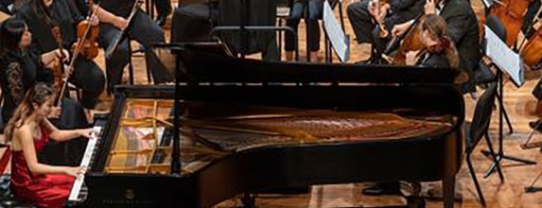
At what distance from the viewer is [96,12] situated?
33.9 ft

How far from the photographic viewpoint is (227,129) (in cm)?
838

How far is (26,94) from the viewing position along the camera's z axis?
29.8 feet

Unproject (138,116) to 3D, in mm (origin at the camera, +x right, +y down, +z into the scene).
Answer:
(-733, 71, 8603)

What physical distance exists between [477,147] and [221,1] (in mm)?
2014

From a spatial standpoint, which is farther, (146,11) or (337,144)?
(146,11)

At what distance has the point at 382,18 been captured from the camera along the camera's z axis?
10.5 meters

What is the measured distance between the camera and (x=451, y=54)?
9.14m

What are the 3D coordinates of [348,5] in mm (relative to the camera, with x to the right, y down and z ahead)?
(593, -755, 11869)

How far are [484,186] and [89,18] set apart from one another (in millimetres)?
2816

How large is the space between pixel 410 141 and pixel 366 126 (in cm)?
45

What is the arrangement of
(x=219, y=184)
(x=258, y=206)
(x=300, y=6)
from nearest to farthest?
1. (x=219, y=184)
2. (x=258, y=206)
3. (x=300, y=6)

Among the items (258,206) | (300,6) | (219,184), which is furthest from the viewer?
(300,6)

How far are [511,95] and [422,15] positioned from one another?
143 centimetres

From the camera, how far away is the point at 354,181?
8107 mm

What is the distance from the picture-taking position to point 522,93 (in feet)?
36.3

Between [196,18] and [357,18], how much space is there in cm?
119

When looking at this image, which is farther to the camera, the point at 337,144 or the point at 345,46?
the point at 345,46

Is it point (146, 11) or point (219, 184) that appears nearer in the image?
point (219, 184)

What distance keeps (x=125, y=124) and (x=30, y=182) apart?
0.60 m

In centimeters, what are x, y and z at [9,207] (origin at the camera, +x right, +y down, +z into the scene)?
(-140, 55, 832)

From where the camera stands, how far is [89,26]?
392 inches

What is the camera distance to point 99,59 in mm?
11825
